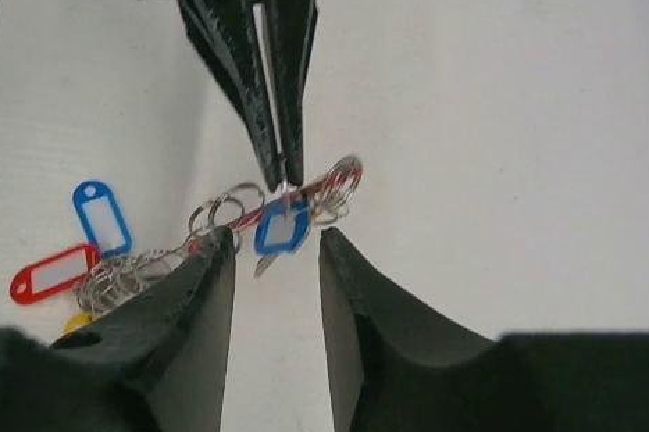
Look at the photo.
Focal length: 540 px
Q: 230 mm forward along the gripper axis — would that still leave it short of the blue tag at (100,216)? True or false?
A: False.
Q: Still short of the red tag at (54,271) after the jaws advance 150 mm straight ahead? True or false?
A: False.
Q: Which way is the blue tag at (100,216) from the gripper, left or right? Reply in plain English.
A: For the blue tag at (100,216), it's left.
Q: The red tag at (54,271), left or right of the fingertips, and how much? Roughly is fine. Reply in plain English.
A: 120 mm left.
